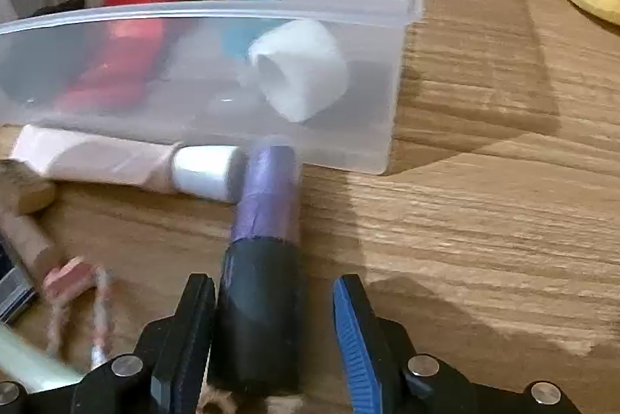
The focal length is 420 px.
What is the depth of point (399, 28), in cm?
9.9
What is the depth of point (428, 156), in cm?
15.7
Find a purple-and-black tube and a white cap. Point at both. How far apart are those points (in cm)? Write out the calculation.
Purple-and-black tube: at (261, 295), depth ≈ 11.0 cm
White cap: at (204, 171), depth ≈ 14.8 cm
Offset in the image plane ≈ 4.1 cm
Depth offset = 14.8 - 11.0 = 3.8 cm
Distance = √(offset in the image plane² + depth offset²) = √(4.1² + 3.8²) = 5.6 cm
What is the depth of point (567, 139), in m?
0.15
